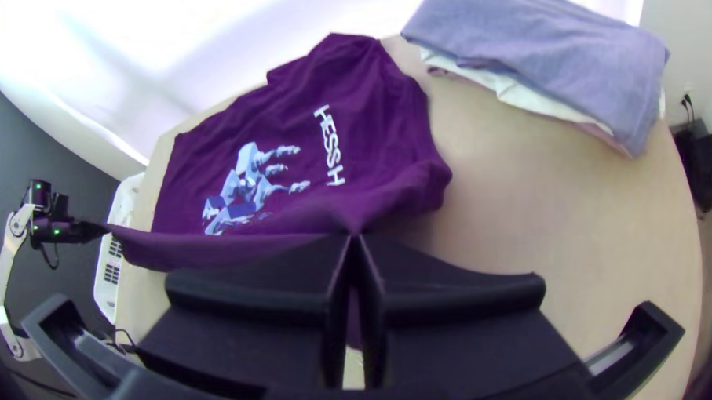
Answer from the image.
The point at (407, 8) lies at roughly 42.1 centimeters from the camera.
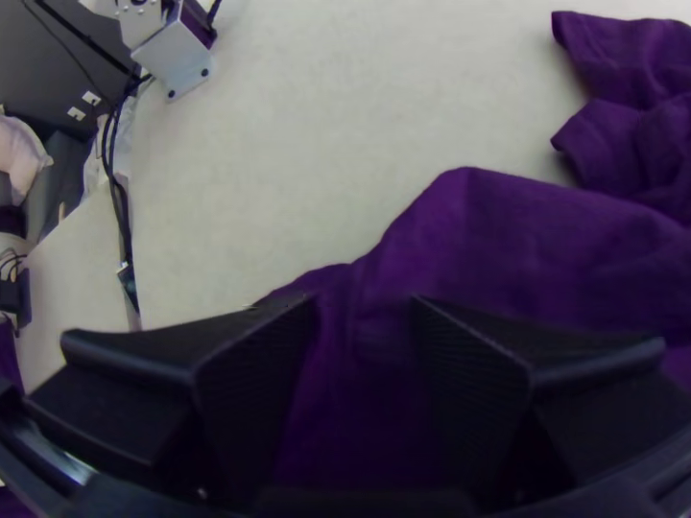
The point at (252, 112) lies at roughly 21.4 centimeters from the camera.
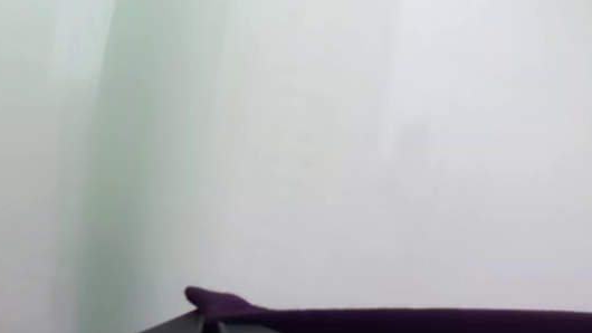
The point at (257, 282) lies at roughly 43.5 centimeters from the camera.
